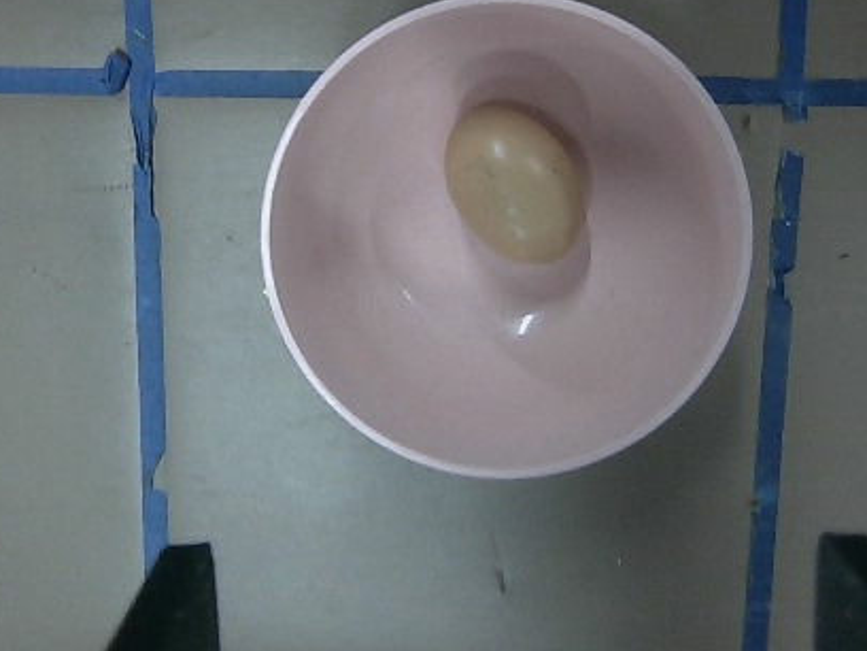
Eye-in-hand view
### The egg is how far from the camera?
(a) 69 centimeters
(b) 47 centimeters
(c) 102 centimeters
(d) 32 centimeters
d

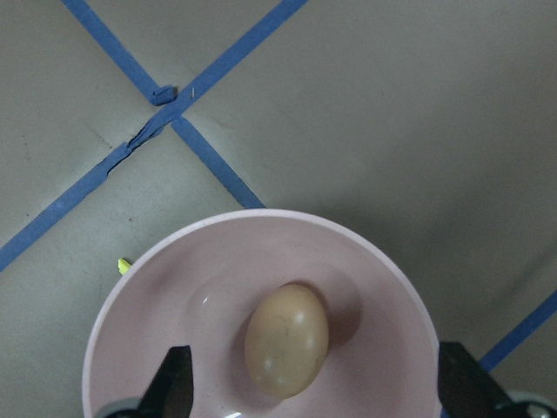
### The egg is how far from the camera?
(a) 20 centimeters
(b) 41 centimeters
a

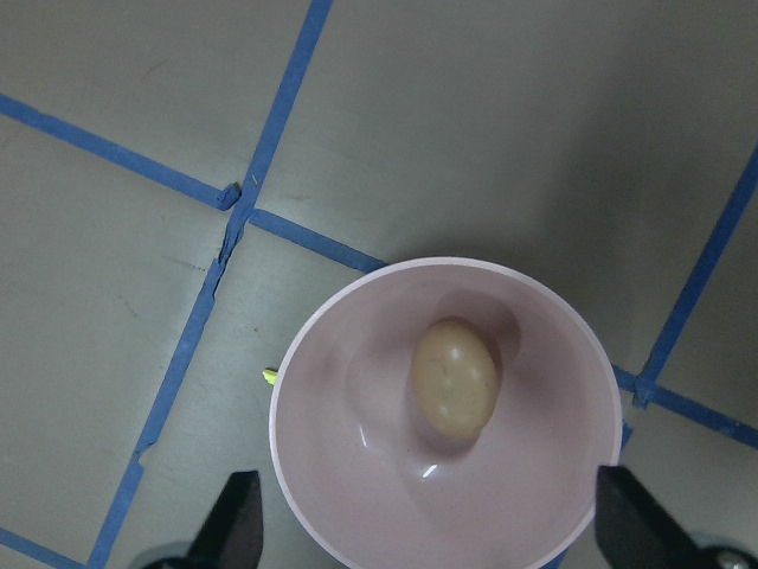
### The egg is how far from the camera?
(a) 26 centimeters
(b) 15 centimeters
a

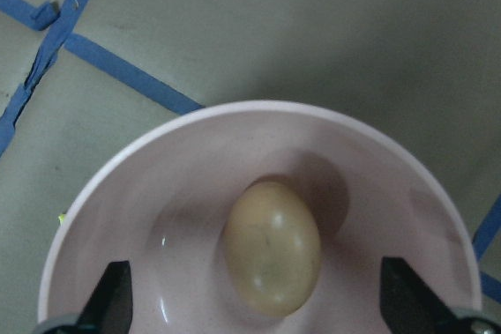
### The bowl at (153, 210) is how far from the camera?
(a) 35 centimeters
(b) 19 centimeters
b

